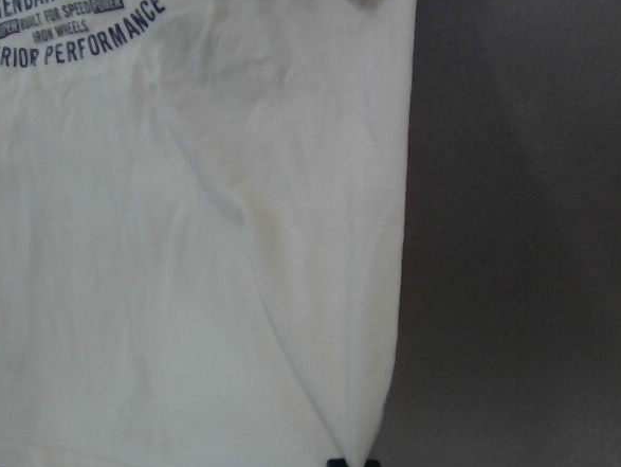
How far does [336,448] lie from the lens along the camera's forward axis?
6.35 inches

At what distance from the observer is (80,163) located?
0.255 metres

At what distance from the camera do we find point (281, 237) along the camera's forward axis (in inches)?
8.53

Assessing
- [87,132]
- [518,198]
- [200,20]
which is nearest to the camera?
[518,198]

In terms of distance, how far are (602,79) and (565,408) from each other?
13.4 centimetres

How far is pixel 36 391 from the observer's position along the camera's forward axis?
0.903ft

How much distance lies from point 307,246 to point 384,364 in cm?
6.4

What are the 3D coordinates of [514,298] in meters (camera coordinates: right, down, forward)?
(0.086, 0.027, 0.205)

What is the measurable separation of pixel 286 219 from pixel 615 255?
0.443 feet

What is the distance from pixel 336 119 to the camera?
0.214 metres

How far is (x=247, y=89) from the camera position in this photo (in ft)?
0.744

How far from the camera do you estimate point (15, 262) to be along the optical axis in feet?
0.891

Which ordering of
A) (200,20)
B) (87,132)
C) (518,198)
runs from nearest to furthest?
(518,198) < (200,20) < (87,132)

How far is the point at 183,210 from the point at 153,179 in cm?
2.2

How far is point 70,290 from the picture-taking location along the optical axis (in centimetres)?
26.3

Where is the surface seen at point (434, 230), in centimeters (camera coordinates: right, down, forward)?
(5.4, -0.1, 21.1)

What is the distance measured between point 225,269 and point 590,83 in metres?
0.176

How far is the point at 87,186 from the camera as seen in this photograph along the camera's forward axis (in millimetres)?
255

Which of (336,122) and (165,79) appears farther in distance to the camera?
(165,79)

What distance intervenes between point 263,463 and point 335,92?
178 millimetres

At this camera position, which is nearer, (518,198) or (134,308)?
(518,198)

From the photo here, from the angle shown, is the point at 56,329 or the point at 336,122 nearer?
the point at 336,122

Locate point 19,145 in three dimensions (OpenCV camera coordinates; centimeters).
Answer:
(-15.8, -4.8, 26.5)
